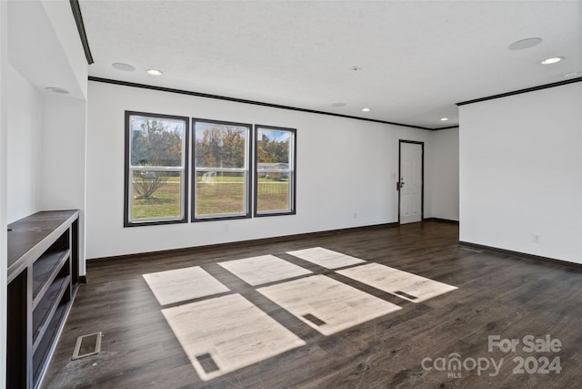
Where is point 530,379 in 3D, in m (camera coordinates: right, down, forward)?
(1.49, 1.14, 1.89)

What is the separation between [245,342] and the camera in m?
2.28

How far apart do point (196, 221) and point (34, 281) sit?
2876 millimetres

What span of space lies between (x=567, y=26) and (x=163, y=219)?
5.18 meters

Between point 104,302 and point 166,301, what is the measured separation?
1.94ft

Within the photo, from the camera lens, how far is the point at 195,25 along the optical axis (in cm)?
270

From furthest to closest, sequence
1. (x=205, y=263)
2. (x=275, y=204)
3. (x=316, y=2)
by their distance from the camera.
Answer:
1. (x=275, y=204)
2. (x=205, y=263)
3. (x=316, y=2)

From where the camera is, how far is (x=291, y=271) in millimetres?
3936

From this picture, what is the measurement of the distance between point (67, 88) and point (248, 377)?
311 centimetres

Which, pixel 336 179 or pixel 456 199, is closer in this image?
pixel 336 179

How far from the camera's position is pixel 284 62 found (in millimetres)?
3535

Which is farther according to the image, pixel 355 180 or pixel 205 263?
pixel 355 180

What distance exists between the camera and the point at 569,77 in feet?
13.1

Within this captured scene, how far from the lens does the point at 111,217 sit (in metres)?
4.25

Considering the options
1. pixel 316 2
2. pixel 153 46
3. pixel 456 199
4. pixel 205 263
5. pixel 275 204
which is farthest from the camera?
pixel 456 199

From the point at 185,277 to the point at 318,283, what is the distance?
1.60 meters

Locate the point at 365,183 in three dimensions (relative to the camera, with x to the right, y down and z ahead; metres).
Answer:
(1.69, -0.25, 6.96)

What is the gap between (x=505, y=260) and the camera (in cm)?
450

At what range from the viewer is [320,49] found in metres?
3.18

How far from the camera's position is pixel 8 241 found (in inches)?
71.3

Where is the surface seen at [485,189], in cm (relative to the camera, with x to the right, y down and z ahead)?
(322, -8, 507)

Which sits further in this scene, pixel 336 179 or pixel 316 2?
pixel 336 179

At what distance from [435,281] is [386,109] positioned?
3578mm
